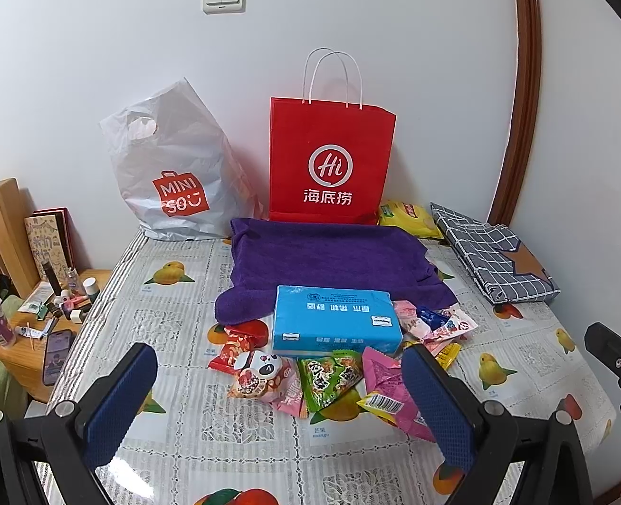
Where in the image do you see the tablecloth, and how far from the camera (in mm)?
[237,469], 221 mm

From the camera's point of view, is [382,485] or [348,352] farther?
[348,352]

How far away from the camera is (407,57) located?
0.544m

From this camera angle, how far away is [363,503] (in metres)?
0.202

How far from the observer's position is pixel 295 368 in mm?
322

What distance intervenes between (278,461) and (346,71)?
695 millimetres

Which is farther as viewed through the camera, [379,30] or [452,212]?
[452,212]

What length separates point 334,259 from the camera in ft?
1.787

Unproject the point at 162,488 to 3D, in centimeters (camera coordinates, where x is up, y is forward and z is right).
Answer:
(-22.7, 18.3, -13.5)

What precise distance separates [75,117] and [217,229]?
0.488m

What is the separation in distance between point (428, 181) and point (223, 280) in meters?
0.581

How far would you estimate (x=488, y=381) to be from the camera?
335 millimetres

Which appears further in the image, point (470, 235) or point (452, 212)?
point (452, 212)

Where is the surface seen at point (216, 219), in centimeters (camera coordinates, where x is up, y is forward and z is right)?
(6.3, 53.2, -17.8)

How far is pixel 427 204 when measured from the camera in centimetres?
75.8

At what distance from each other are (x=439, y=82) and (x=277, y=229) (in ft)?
1.779

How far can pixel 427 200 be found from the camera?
751 millimetres

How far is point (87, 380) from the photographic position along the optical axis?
26.0cm
